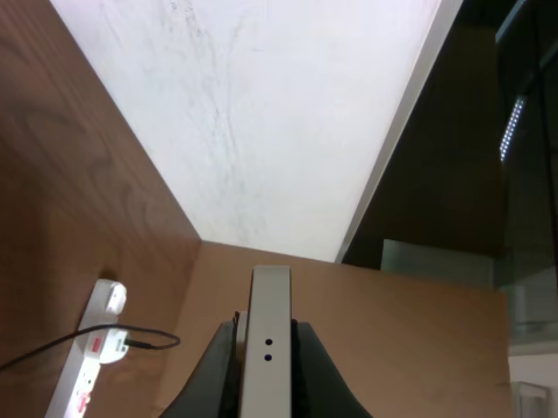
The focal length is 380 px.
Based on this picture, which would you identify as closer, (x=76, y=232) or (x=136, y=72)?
(x=136, y=72)

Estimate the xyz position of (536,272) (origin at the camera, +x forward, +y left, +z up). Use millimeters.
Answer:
(2889, -1972, -485)

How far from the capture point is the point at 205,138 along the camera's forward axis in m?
0.54

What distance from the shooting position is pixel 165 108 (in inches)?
19.34

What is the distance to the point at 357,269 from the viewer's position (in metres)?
0.94

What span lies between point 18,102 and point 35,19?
0.08 metres

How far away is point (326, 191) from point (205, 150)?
0.20m

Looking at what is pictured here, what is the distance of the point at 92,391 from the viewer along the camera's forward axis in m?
0.57

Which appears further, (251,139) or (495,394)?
(495,394)

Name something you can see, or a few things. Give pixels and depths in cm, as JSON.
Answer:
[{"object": "white socket", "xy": [86, 366], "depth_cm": 49.7}, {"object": "pale wall", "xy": [248, 105], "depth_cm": 45.0}]

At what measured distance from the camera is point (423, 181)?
102.4cm

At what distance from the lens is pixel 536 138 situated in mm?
3146

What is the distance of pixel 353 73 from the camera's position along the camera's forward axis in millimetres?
375

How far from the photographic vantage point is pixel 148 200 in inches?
25.62

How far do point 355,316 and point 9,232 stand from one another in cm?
72.5

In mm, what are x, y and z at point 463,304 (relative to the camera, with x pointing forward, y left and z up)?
(874, -426, -222)

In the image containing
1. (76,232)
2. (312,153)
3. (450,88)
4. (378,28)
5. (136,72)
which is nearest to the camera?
(378,28)

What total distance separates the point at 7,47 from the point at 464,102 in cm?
117.4
